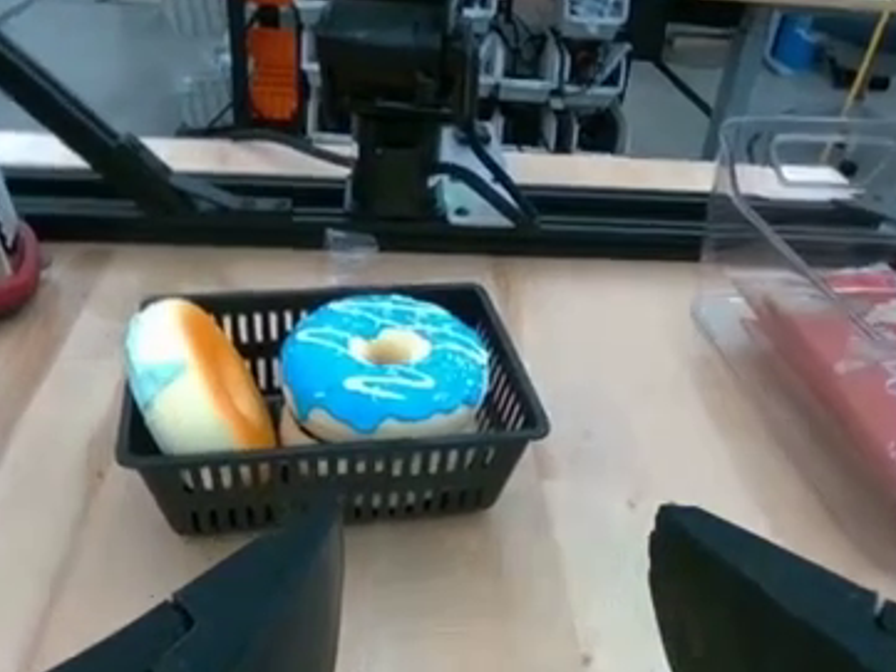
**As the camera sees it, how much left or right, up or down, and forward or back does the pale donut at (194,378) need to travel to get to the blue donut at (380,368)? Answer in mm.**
67 mm to the right / 4 mm up / 16 mm forward

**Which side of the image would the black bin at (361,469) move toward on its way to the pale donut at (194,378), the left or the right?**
left

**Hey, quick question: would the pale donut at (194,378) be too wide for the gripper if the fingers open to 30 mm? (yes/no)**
yes

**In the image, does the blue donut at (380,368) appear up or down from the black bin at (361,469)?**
up

